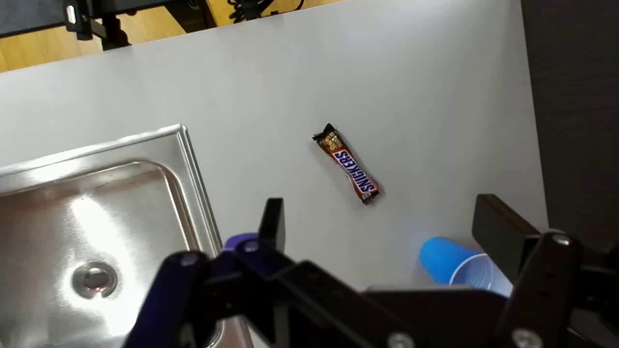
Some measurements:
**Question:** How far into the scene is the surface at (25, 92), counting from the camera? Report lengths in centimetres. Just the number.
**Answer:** 44.6

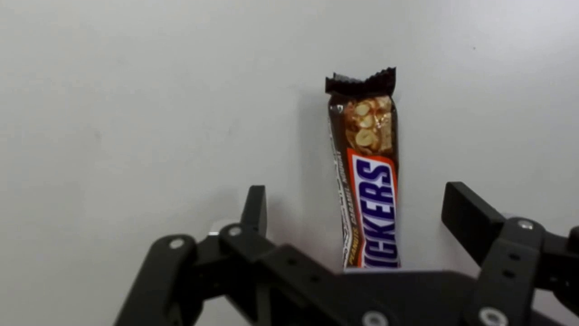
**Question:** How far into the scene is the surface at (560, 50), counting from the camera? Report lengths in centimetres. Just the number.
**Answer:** 17.3

